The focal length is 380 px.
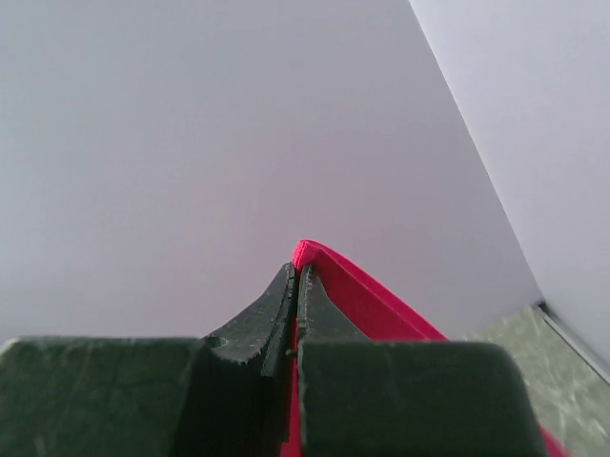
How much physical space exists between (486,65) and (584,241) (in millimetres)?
280

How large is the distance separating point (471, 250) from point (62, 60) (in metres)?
0.853

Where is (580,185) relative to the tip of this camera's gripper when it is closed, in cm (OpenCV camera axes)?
(32.8, -6.8, 29.7)

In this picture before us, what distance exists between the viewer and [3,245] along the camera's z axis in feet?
2.460

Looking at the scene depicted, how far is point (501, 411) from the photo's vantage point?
0.030 metres

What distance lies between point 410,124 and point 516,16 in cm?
31.2

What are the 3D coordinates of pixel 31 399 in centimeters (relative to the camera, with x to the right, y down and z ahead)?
(-2.3, 1.4, 3.1)

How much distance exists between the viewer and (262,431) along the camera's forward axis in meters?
0.065

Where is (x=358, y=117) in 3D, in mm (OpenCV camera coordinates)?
(85, -202, 692)

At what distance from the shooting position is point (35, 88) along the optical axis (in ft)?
2.074

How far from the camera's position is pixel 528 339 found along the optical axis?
31.46 inches

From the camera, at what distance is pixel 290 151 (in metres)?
0.711

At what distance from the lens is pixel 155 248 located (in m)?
0.775

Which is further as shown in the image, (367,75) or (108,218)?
(108,218)

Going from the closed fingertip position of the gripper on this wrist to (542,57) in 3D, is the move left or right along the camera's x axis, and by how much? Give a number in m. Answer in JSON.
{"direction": "right", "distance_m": 0.244}

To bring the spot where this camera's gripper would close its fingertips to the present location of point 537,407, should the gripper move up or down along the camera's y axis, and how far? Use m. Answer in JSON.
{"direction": "down", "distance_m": 0.314}

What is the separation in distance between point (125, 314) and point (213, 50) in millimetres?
593

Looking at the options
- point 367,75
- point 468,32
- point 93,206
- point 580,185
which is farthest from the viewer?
point 93,206

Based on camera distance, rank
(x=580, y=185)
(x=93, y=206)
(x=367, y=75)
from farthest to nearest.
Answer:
(x=93, y=206), (x=367, y=75), (x=580, y=185)

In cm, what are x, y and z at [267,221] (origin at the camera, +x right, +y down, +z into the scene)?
(-9.3, -1.1, 76.6)

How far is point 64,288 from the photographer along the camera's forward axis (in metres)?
0.801

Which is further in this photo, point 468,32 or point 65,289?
point 65,289

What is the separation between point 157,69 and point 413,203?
0.535 m

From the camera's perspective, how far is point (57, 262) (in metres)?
0.774

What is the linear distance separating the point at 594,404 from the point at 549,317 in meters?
0.215

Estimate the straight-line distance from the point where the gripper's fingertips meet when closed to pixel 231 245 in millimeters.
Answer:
654

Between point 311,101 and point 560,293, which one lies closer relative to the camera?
point 311,101
